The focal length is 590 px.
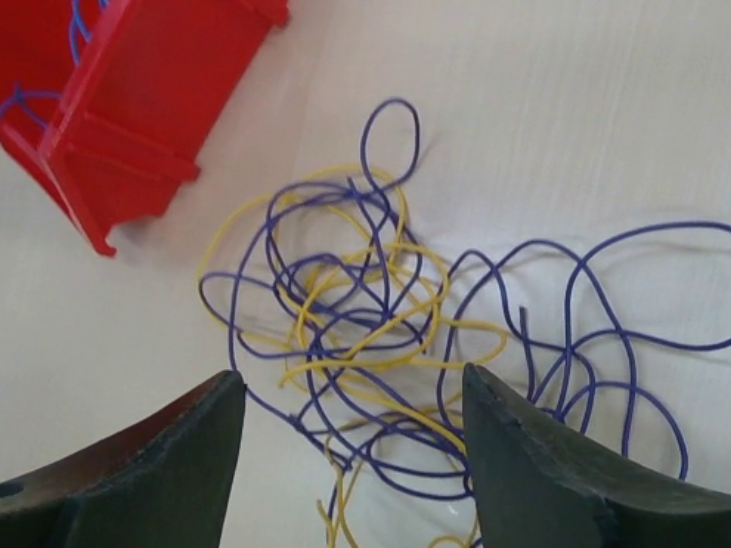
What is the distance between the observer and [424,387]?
0.232m

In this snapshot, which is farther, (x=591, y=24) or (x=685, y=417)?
(x=591, y=24)

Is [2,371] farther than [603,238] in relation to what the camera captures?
Yes

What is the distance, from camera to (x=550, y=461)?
0.273 feet

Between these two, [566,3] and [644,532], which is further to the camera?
[566,3]

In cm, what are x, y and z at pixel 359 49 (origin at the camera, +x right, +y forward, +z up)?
(-0.3, 27.0, 10.2)

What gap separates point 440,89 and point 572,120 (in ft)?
0.187

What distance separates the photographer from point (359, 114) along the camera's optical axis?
0.265 meters

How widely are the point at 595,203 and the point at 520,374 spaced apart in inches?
2.70

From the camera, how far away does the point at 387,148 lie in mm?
256

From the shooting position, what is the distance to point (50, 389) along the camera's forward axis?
0.336 meters

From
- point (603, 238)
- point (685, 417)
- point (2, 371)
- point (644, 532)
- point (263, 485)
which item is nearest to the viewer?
point (644, 532)

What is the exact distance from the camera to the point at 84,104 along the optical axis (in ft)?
0.777

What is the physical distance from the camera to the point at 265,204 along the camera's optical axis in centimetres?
28.3

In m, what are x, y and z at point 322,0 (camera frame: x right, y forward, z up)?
(-0.020, 0.284, 0.130)

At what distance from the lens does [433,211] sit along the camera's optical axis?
242 millimetres

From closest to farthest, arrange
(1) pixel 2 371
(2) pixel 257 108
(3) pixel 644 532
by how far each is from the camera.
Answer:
(3) pixel 644 532 → (2) pixel 257 108 → (1) pixel 2 371

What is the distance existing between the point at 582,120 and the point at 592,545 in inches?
7.48

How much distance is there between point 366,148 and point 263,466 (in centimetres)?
15.0

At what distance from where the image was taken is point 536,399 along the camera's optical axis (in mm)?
211

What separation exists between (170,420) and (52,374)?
0.908 feet

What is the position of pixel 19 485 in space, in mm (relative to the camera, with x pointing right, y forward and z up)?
(-47, 77, -29)

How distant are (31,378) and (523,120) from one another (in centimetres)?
31.0
